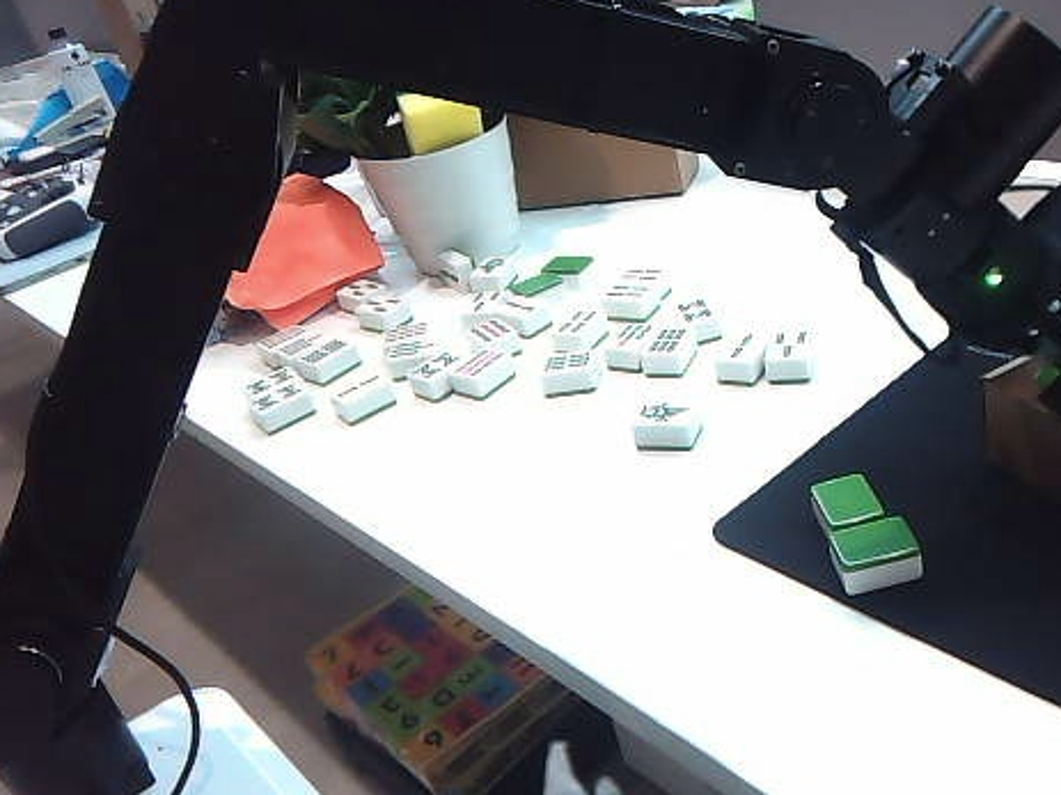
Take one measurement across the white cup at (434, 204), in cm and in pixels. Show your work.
Physical span ≈ 13.3 cm
Edge pixels: (387, 218), (513, 183)
Apparent span = √((513 − 387)² + (218 − 183)²) = 131 px
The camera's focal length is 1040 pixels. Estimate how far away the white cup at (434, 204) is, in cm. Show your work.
Depth = focal length × physical span ÷ apparent span = 1040 × 13.3 ÷ 131 = 105.6 cm
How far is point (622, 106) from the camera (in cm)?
43.3
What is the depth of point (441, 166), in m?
1.019
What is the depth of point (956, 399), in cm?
72.2
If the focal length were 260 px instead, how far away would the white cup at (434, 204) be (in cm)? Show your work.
Depth = focal length × physical span ÷ apparent span = 260 × 13.3 ÷ 131 = 26.4 cm
